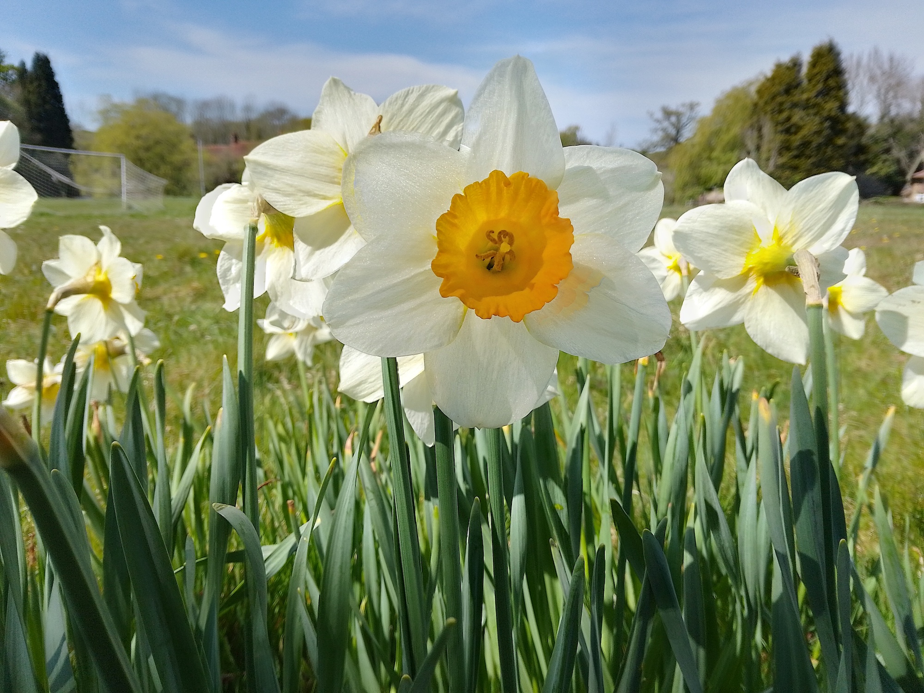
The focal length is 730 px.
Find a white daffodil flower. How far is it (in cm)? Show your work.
Location: (498, 253)
Edges: (329, 292), (656, 217)
Size in pixels = √((656 − 329)² + (292 − 217)²) = 335 px
Physical size ≈ 8.7 cm
Distance = focal length × physical size ÷ size in pixels = 730 × 8.7 ÷ 335 = 19.0 cm
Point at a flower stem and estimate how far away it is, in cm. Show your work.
Location: (246, 375)
Edges: (246, 228), (257, 530)
Size in pixels = √((257 − 246)² + (530 − 228)²) = 302 px
Physical size ≈ 10.3 cm
Distance = focal length × physical size ÷ size in pixels = 730 × 10.3 ÷ 302 = 24.9 cm
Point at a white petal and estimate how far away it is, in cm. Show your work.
Location: (603, 306)
Edges: (524, 319), (664, 300)
Size in pixels = √((664 − 524)² + (319 − 300)²) = 141 px
Physical size ≈ 3.7 cm
Distance = focal length × physical size ÷ size in pixels = 730 × 3.7 ÷ 141 = 19.2 cm
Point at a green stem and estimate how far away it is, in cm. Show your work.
Location: (404, 516)
Edges: (387, 358), (415, 674)
Size in pixels = √((415 − 387)² + (674 − 358)²) = 317 px
Physical size ≈ 9.0 cm
Distance = focal length × physical size ÷ size in pixels = 730 × 9.0 ÷ 317 = 20.7 cm
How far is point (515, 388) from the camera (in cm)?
19.3
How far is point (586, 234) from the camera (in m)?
0.20
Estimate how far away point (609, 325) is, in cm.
19.2
